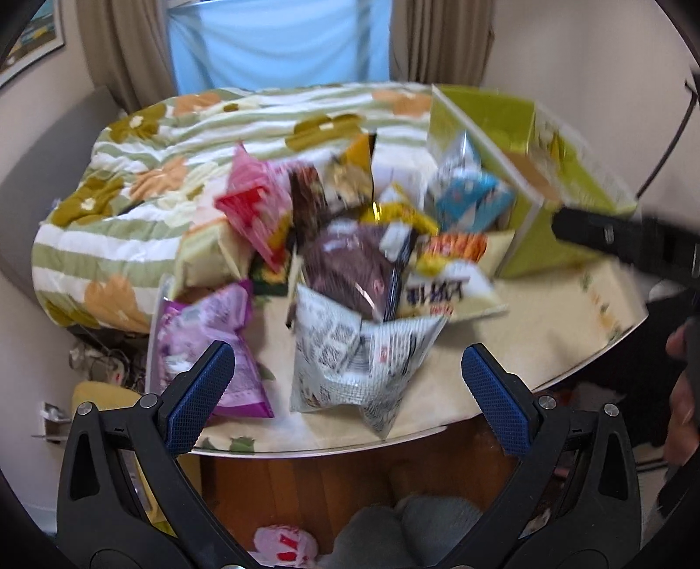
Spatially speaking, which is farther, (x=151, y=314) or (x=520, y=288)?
(x=151, y=314)

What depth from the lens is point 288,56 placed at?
1219 mm

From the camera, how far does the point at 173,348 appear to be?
206 mm

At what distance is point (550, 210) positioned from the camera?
0.213 metres

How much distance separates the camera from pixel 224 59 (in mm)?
1139

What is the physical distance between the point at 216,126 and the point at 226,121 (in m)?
0.046

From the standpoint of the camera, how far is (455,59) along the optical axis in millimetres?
1219

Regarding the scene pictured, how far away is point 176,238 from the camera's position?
2.177 feet

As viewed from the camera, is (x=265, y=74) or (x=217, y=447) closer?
(x=217, y=447)

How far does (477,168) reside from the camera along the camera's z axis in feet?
0.947

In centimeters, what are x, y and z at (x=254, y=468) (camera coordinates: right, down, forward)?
(-27.6, 58.4, 58.6)

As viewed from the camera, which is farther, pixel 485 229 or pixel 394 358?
pixel 485 229

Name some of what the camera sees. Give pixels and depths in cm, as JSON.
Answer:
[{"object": "white-and-grey bag", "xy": [359, 350], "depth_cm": 19.9}, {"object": "purple bag", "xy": [197, 327], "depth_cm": 21.2}]

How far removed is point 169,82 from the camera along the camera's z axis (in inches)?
40.30

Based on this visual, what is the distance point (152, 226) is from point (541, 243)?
3.186 feet

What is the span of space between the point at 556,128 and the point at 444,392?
1.821 feet

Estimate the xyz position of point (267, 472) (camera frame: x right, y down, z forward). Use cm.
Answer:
(-23.5, 58.7, 58.3)

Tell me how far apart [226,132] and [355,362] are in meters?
1.085
